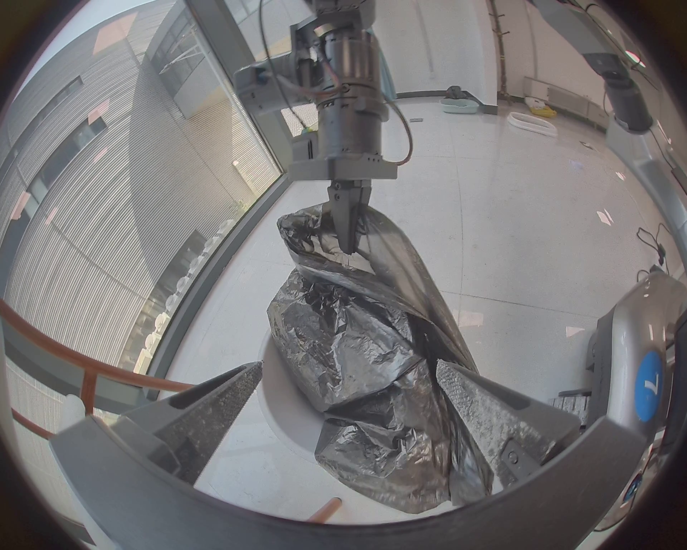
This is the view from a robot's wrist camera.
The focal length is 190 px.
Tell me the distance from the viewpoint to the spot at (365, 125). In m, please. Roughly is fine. 0.13 m
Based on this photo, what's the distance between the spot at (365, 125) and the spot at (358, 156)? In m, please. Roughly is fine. 0.03 m
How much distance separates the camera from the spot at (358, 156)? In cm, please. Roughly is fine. 14 cm
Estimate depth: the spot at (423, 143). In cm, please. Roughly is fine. 94 cm
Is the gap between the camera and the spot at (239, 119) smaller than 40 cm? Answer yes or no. no
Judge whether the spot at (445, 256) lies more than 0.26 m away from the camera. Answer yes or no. yes
